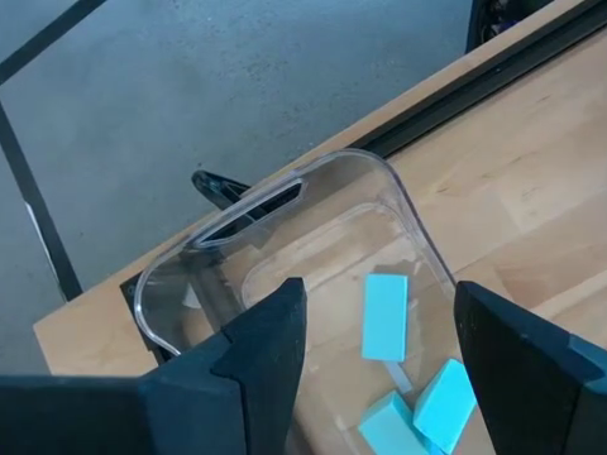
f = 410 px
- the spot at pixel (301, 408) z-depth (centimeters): 31.8
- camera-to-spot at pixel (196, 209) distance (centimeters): 126.4
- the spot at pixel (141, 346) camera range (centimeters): 36.4
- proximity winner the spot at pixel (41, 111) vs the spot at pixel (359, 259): spot at pixel (359, 259)
